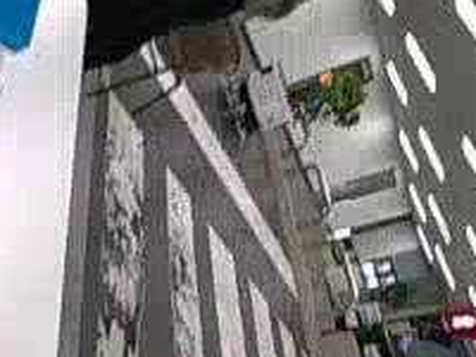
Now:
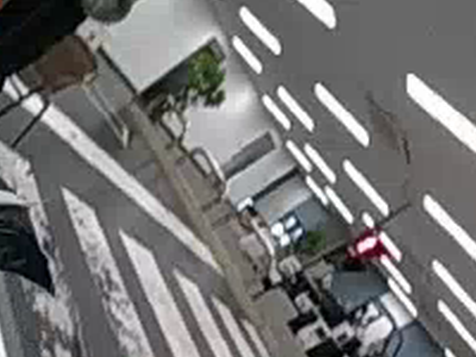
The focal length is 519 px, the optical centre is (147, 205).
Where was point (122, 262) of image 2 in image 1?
[201, 259]
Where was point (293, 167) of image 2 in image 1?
[408, 212]
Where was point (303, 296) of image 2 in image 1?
[373, 347]
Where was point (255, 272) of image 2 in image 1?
[332, 308]
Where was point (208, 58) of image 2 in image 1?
[353, 76]
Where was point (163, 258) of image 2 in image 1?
[242, 265]
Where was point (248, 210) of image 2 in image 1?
[344, 242]
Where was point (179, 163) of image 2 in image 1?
[289, 173]
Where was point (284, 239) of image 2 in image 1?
[372, 282]
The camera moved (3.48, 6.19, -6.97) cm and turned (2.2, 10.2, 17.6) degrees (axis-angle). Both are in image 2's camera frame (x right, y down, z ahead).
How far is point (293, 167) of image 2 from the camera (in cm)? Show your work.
Same point in image 1: (408, 212)
Lens distortion: small
Without the rotation = (408, 212) rotated by (-2.2, -10.2, -17.6) degrees = (295, 170)
Shift in y = 170 - 167 = 3 px, too small to triangulate
Depth ≈ 699.2 cm
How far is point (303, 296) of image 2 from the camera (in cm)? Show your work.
Same point in image 1: (373, 347)
Lens distortion: small
Without the rotation = (373, 347) rotated by (-2.2, -10.2, -17.6) degrees = (305, 301)
Shift in y = 301 - 296 = 5 px, too small to triangulate
Depth ≈ 710.4 cm
